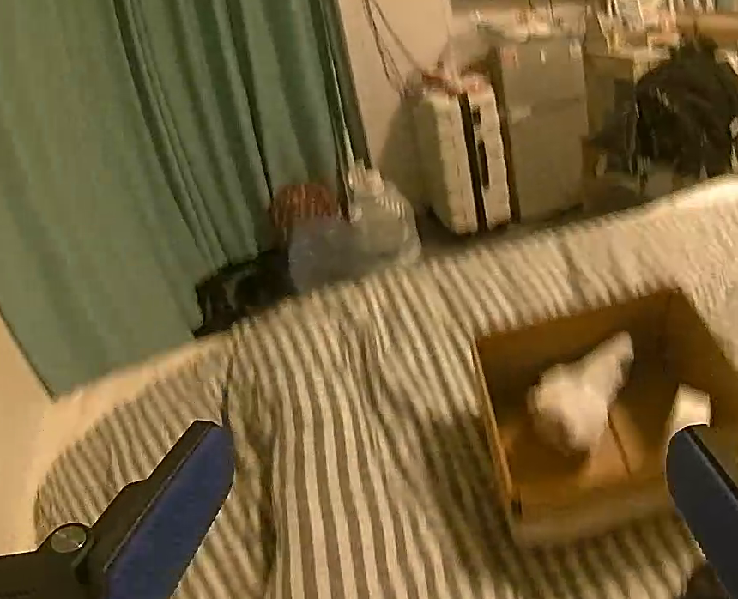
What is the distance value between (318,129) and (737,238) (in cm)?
204.4

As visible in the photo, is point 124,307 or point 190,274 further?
point 190,274

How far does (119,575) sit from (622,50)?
8.326ft

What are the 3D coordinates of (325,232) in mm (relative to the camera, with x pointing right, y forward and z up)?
(-172, 2054, 261)

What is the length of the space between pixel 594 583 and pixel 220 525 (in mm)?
337

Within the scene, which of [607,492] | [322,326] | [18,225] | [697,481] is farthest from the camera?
[18,225]

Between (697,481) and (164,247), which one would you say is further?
(164,247)

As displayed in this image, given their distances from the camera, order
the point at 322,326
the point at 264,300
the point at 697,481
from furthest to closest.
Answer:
the point at 264,300
the point at 322,326
the point at 697,481

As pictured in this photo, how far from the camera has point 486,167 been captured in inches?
81.39

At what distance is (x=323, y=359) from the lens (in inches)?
22.70

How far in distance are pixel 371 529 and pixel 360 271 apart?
1.67 m

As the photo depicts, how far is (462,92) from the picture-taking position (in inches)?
74.95

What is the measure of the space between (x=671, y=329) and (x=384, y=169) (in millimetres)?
2099

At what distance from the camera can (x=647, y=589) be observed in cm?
34.3

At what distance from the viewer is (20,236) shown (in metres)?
0.92

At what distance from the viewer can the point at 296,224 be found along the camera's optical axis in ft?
7.50

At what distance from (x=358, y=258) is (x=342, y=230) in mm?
124

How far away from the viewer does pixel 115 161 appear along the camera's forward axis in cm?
157.6

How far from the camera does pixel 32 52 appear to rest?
104.4 centimetres

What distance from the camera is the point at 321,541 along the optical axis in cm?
36.6

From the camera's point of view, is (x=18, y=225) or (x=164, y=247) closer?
(x=18, y=225)

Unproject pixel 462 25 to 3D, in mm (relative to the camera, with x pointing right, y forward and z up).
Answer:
(397, 2154, 1253)

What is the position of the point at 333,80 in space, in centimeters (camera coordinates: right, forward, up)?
(-18.8, 230.2, 100.9)
